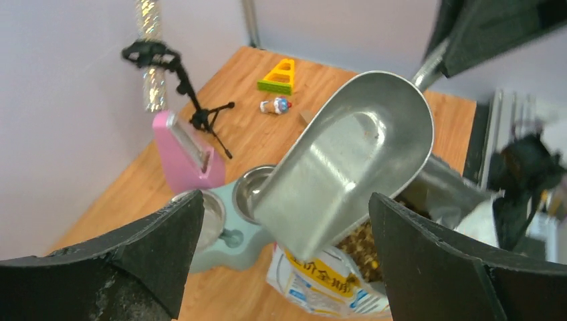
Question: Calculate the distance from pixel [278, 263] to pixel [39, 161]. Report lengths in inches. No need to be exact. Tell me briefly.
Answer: Pixel [278, 263] and pixel [39, 161] sit about 19 in from each other.

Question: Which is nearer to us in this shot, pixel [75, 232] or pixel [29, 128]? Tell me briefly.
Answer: Weighing pixel [75, 232] against pixel [29, 128] for camera distance, the nearer is pixel [29, 128].

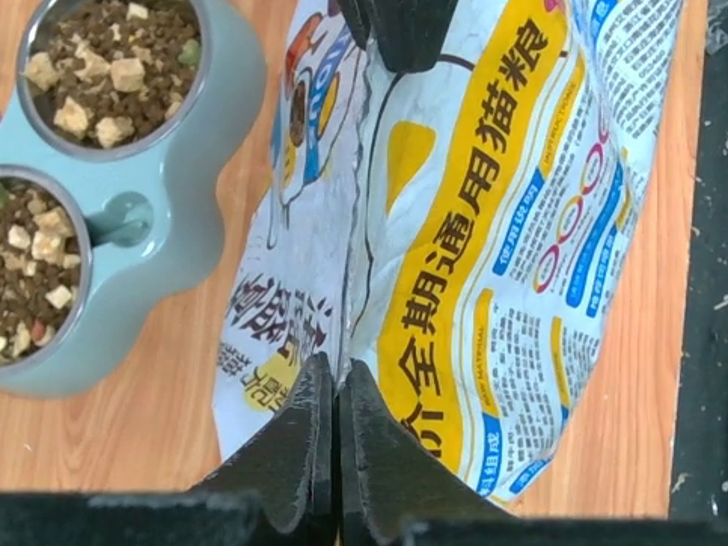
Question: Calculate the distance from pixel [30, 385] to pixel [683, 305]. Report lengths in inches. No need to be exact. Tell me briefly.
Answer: Pixel [30, 385] and pixel [683, 305] sit about 16 in from each other.

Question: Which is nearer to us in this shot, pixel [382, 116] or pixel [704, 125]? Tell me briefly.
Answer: Weighing pixel [382, 116] against pixel [704, 125] for camera distance, the nearer is pixel [382, 116].

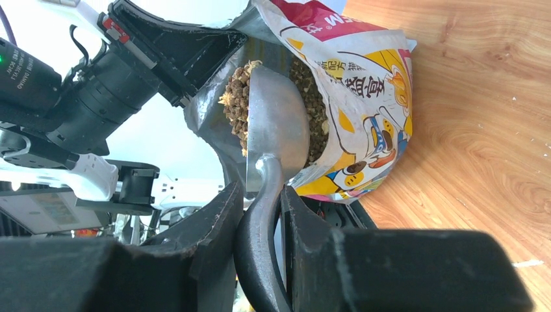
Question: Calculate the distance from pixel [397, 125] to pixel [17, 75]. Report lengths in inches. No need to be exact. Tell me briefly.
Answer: Pixel [397, 125] and pixel [17, 75] sit about 14 in from each other.

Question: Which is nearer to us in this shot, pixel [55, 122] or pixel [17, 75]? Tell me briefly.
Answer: Weighing pixel [55, 122] against pixel [17, 75] for camera distance, the nearer is pixel [17, 75].

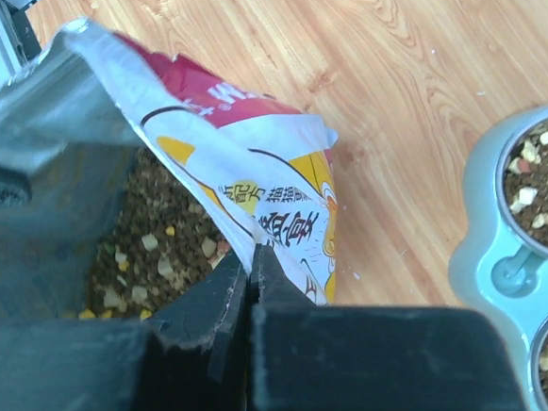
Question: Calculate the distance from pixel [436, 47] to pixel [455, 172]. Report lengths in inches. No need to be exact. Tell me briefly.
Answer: Pixel [436, 47] and pixel [455, 172] sit about 5 in from each other.

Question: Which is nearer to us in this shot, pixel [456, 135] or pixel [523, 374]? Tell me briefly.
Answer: Weighing pixel [456, 135] against pixel [523, 374] for camera distance, the nearer is pixel [523, 374].

